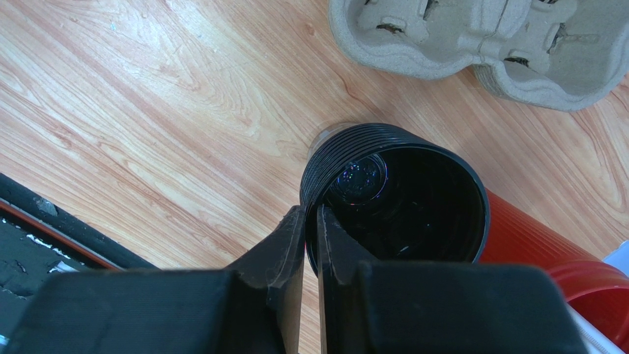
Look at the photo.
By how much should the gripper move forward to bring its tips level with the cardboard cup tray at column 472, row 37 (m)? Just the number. 0.124
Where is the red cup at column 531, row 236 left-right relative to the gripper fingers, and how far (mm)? right 153
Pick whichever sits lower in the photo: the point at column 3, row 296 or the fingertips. the point at column 3, row 296
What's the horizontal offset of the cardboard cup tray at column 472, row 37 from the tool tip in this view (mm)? right 109
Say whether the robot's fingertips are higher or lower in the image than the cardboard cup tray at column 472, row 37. lower
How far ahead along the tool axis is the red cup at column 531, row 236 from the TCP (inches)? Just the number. 1.0
